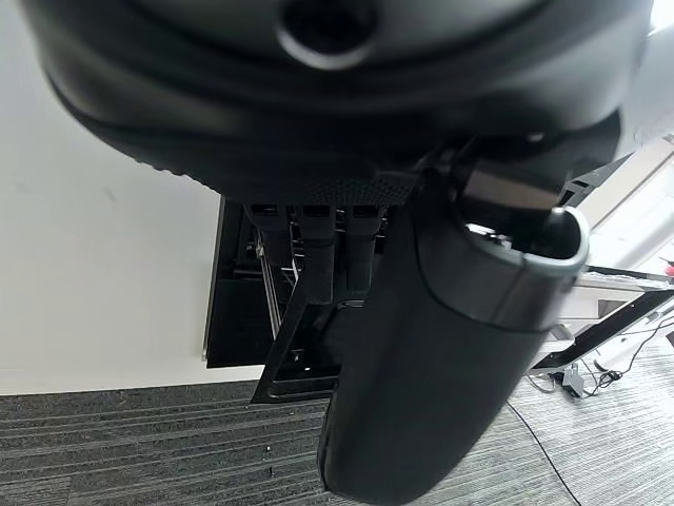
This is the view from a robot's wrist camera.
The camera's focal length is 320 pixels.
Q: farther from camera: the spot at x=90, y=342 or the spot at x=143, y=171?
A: the spot at x=90, y=342
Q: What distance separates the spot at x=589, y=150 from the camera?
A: 0.055 m
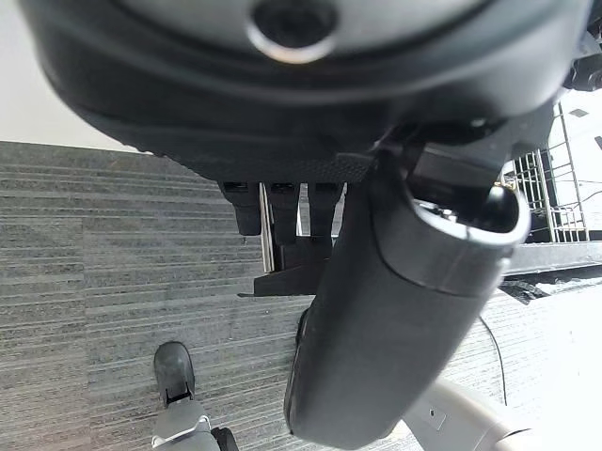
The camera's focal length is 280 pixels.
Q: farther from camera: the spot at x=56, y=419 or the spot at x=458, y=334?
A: the spot at x=56, y=419
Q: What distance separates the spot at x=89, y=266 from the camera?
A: 0.557 m
